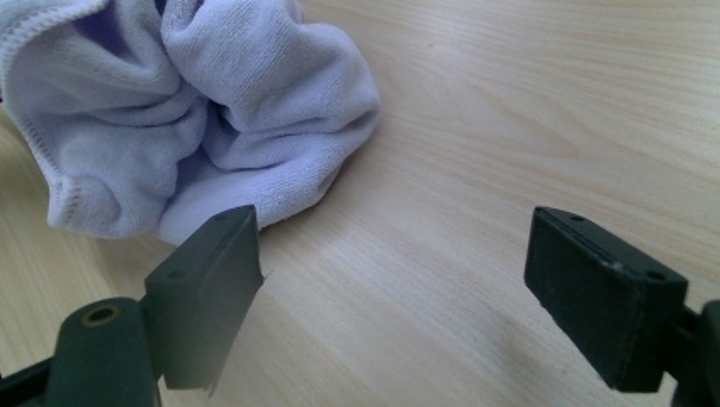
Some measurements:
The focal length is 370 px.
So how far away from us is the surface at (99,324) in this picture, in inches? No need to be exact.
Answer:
2 inches
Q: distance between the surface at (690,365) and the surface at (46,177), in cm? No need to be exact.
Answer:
21 centimeters
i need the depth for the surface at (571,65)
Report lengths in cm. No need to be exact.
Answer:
19 centimeters
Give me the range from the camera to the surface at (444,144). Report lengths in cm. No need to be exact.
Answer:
18 centimeters
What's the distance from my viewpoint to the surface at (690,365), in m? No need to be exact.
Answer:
0.06 meters
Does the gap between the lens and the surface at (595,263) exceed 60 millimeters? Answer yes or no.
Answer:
Yes
